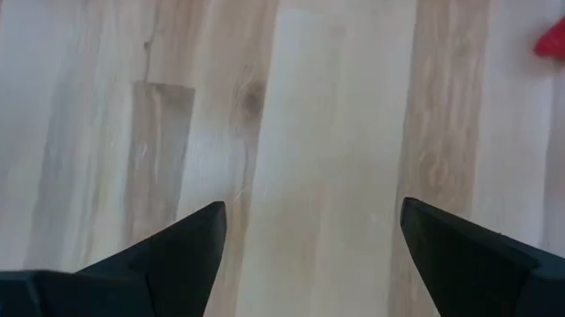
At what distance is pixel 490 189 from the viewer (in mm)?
180

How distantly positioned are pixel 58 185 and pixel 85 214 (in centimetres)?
2.5

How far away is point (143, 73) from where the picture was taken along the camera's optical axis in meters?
0.187

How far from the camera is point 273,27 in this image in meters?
0.188

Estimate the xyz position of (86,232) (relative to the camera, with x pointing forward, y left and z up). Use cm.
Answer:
(18.1, 12.1, -4.6)

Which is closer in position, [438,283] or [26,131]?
[438,283]

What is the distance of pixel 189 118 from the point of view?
18.5cm

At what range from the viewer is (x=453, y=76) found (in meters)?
0.185

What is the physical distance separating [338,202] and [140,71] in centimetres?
14.9

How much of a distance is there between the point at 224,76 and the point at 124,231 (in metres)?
0.114

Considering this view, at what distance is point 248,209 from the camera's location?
0.181 meters

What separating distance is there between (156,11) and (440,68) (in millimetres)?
184

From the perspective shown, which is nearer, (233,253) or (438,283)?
(438,283)

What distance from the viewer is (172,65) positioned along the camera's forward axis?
0.614 feet

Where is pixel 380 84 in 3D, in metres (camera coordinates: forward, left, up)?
(0.185, -0.061, 0.046)

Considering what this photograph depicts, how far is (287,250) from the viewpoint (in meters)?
0.180

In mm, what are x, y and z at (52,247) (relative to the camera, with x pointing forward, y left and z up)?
(181, 142, -55)

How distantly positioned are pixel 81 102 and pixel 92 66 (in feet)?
0.079

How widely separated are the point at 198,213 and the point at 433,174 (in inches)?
5.84

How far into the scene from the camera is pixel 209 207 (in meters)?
0.101

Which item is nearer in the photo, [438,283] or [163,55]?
[438,283]
